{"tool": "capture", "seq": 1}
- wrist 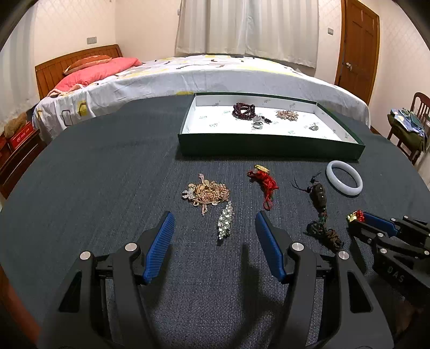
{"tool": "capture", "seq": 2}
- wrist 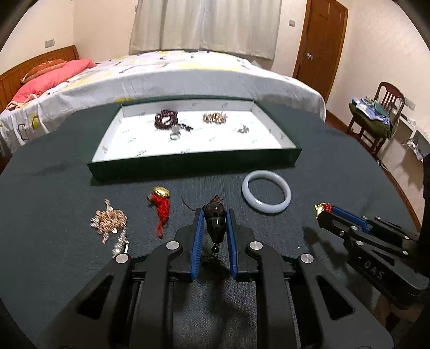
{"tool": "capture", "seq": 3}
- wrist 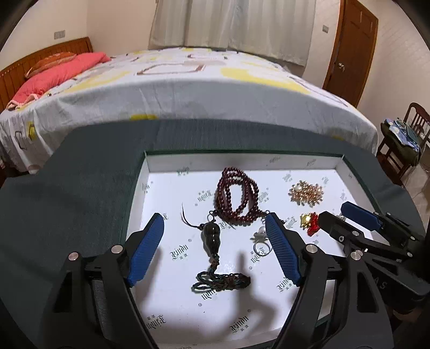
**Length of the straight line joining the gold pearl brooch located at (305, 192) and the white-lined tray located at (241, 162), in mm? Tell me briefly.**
About 98 mm apart.

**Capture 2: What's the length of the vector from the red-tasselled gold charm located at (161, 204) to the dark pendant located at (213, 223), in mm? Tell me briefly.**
It comes to 81 mm.

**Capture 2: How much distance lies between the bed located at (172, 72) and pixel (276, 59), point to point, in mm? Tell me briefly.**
The distance is about 1807 mm.

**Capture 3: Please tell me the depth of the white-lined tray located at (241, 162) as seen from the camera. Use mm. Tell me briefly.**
The white-lined tray located at (241, 162) sits about 215 mm away.

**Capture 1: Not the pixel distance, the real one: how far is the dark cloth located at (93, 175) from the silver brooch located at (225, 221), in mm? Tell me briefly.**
About 200 mm.

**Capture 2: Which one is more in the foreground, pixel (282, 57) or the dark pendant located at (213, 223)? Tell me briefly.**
It looks like the dark pendant located at (213, 223) is nearer.

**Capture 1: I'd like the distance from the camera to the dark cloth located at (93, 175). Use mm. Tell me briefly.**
Roughly 197 mm from the viewpoint.

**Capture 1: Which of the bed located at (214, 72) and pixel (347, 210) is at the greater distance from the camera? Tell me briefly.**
Looks like the bed located at (214, 72).

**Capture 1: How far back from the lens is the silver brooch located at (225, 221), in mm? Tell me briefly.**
About 147 mm from the camera.

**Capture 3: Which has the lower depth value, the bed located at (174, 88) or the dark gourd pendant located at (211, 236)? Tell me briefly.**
the dark gourd pendant

